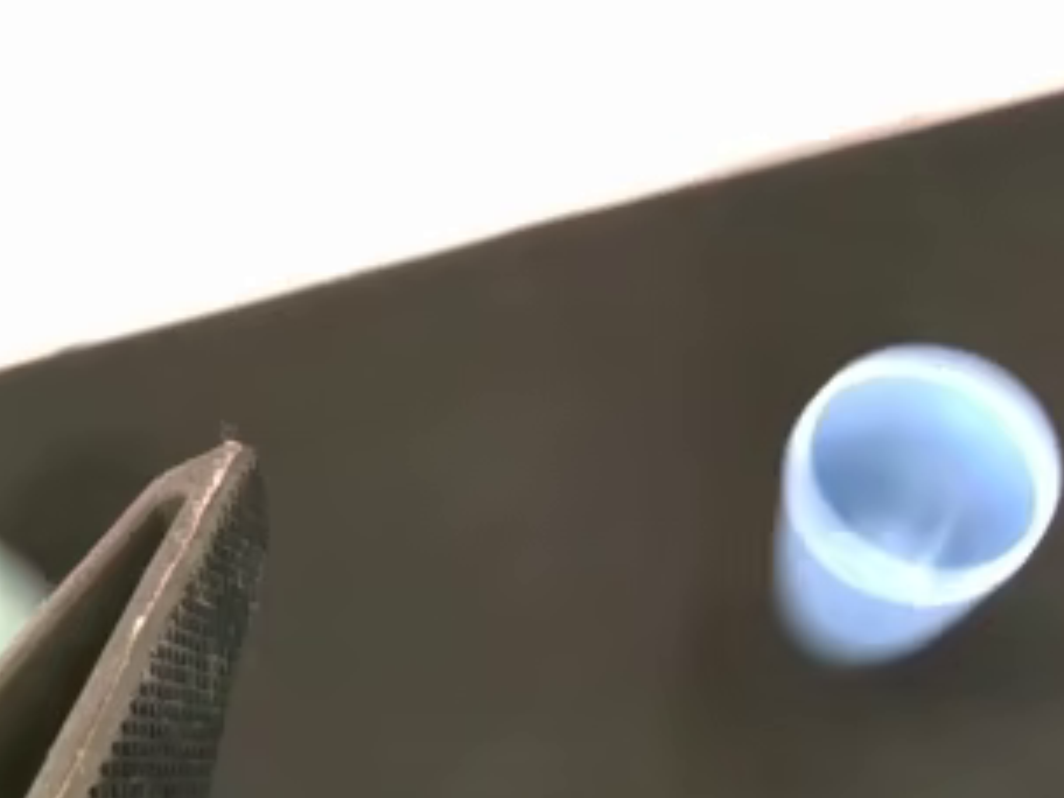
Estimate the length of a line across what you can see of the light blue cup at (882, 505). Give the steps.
Real size ≈ 7.8 cm
Edges: (782, 505), (1055, 505)
Size in the image = 1055 − 782 = 273 px
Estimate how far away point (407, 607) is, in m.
0.43
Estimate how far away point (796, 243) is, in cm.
49.3
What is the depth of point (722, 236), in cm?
49.6
